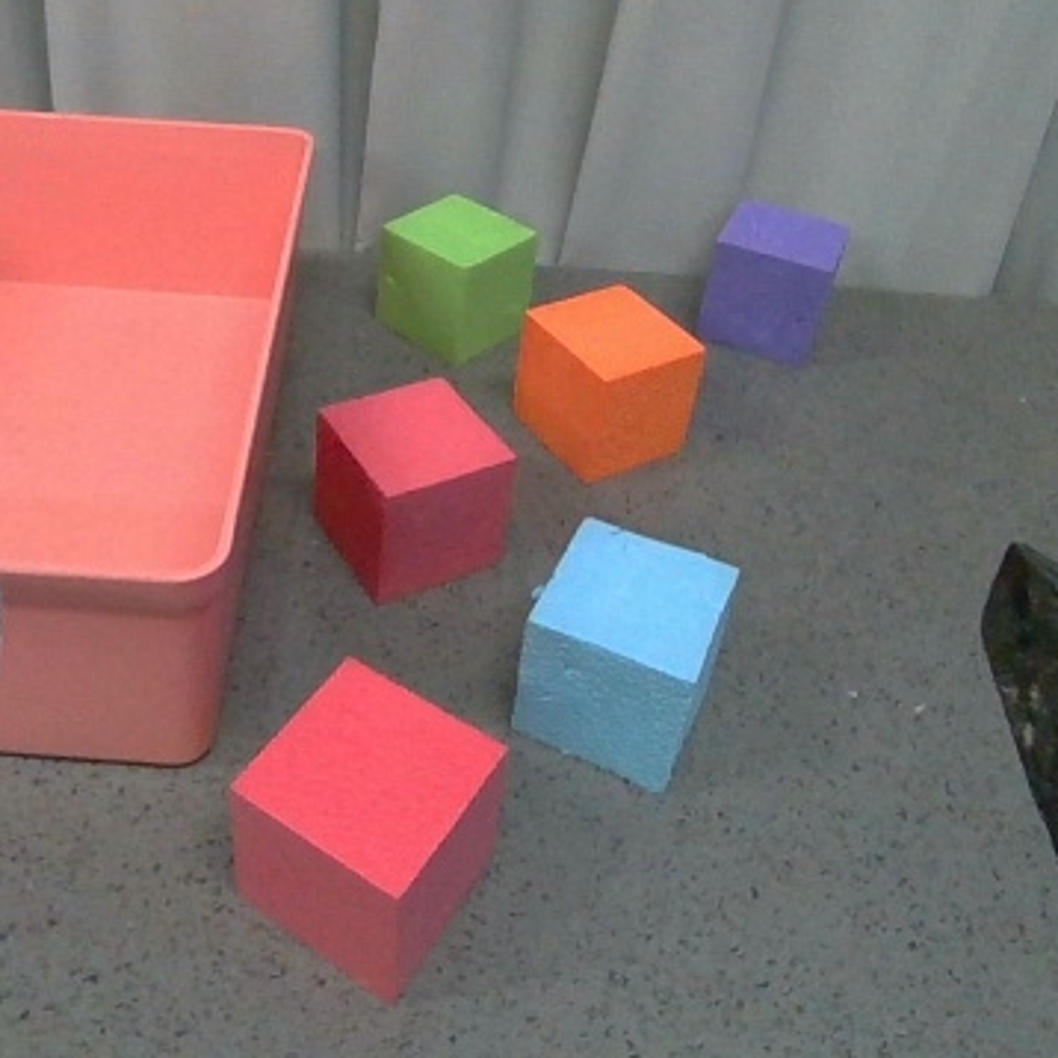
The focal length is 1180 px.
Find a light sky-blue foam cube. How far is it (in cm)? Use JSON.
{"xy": [628, 622], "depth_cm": 39.6}
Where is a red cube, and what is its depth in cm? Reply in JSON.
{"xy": [412, 465], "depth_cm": 46.0}
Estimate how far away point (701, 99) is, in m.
0.65
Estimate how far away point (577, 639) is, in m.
0.39
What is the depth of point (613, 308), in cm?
56.5
